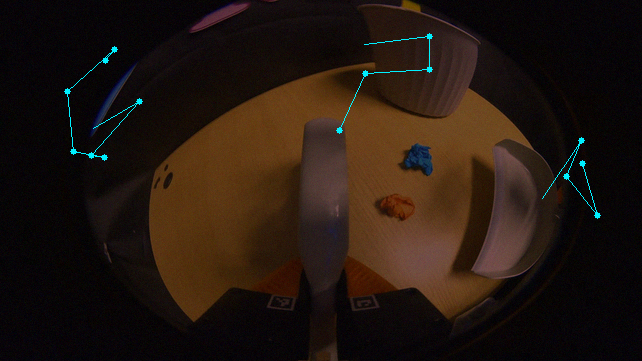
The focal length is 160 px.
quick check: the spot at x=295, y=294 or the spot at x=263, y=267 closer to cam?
spot at x=295, y=294
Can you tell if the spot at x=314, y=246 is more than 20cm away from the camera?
No.
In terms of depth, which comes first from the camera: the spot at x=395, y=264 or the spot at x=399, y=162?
spot at x=395, y=264
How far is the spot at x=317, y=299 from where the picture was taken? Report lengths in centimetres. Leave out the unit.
8.7
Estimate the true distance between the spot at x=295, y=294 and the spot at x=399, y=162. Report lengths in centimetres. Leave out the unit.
19.3
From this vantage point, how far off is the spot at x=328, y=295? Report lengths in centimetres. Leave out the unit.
8.8
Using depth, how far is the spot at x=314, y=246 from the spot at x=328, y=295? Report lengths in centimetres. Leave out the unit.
4.5
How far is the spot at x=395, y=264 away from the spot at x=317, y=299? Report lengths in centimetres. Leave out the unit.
9.9
